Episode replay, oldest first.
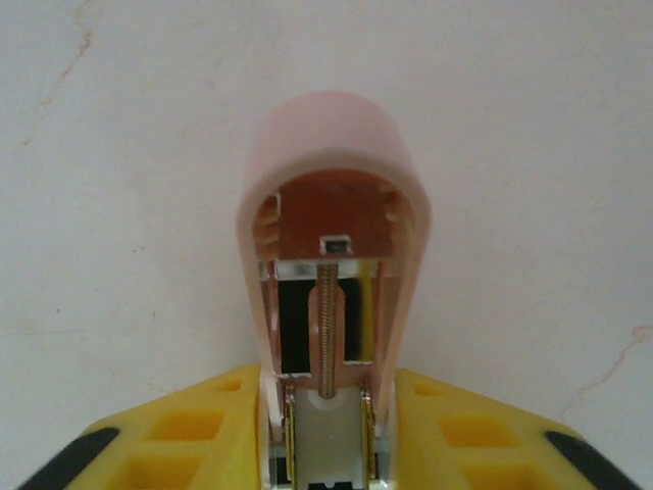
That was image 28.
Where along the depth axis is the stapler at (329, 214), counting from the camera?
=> 2.5 inches
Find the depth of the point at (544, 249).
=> 4.0 inches
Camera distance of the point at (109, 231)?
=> 4.2 inches
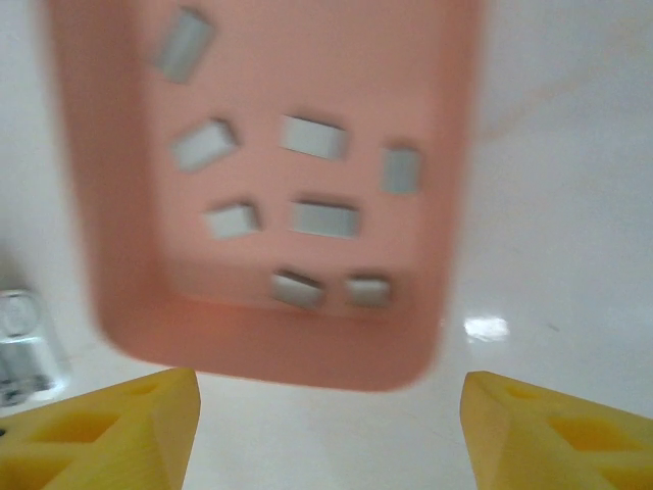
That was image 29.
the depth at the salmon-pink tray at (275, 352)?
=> 6.7 inches
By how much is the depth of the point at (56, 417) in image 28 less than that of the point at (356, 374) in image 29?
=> 2.1 inches
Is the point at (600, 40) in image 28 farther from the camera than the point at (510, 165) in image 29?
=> No
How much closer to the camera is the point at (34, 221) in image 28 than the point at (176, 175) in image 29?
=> 2.7 inches
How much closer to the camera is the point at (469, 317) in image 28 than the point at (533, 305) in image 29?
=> 2.7 inches
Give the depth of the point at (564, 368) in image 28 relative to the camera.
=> 4.0 inches
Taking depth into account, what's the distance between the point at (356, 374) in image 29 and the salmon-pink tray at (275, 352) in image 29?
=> 1.4 inches
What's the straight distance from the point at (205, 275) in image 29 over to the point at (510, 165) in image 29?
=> 5.5 inches
